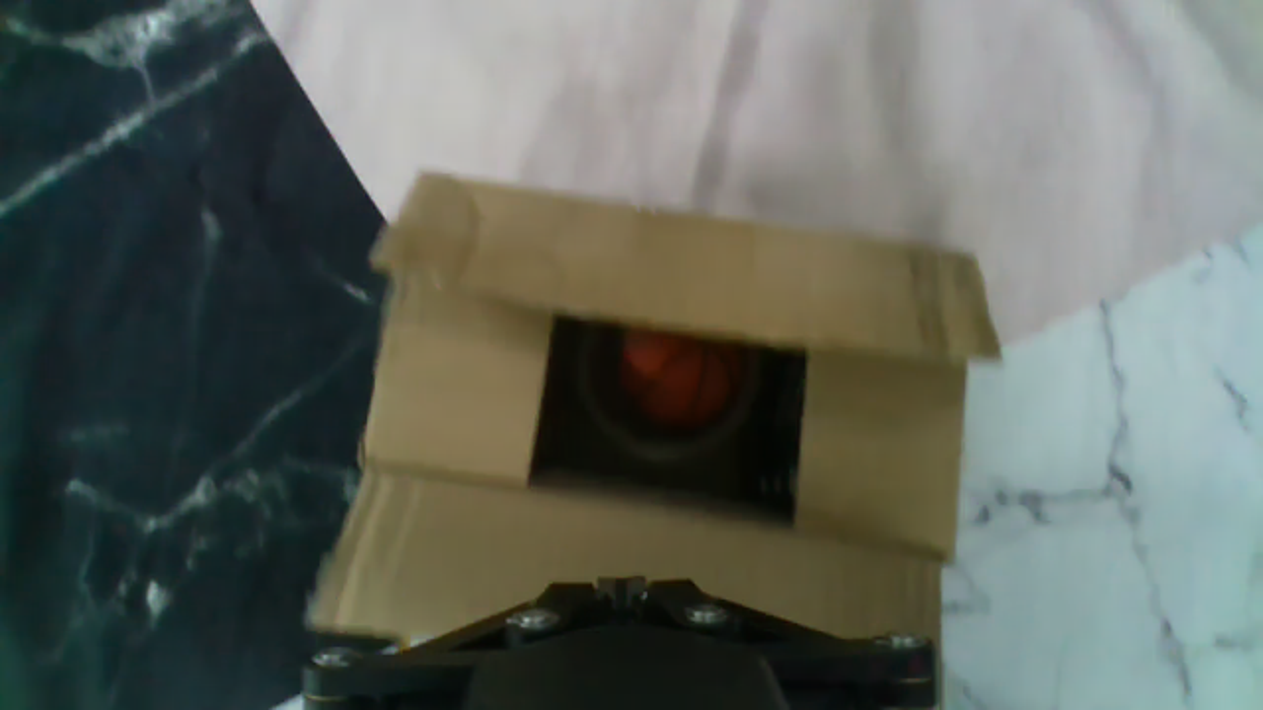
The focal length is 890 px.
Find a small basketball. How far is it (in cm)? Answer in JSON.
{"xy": [681, 371], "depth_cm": 40.1}
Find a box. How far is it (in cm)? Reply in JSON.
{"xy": [516, 263], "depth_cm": 30.3}
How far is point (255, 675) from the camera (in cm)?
44.1
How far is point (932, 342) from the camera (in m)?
0.304
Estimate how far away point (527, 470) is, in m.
0.311
